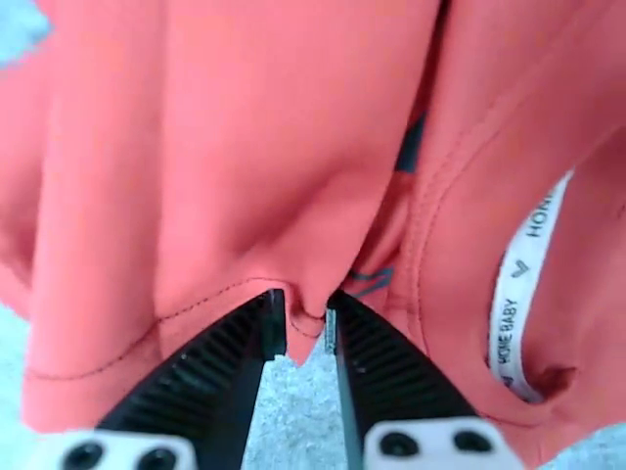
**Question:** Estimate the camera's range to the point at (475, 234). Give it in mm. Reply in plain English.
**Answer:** The point at (475, 234) lies at roughly 108 mm from the camera.

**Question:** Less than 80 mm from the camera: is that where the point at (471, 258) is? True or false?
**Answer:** false

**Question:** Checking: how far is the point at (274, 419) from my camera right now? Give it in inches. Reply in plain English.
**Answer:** The camera is separated from the point at (274, 419) by 6.8 in.

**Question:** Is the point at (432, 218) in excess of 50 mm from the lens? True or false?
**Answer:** true

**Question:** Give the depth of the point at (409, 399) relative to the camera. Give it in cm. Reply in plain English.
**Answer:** The distance between the lens and the point at (409, 399) is 8.7 cm.

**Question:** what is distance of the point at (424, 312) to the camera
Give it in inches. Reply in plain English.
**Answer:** The point at (424, 312) lies at roughly 4.8 in from the camera.

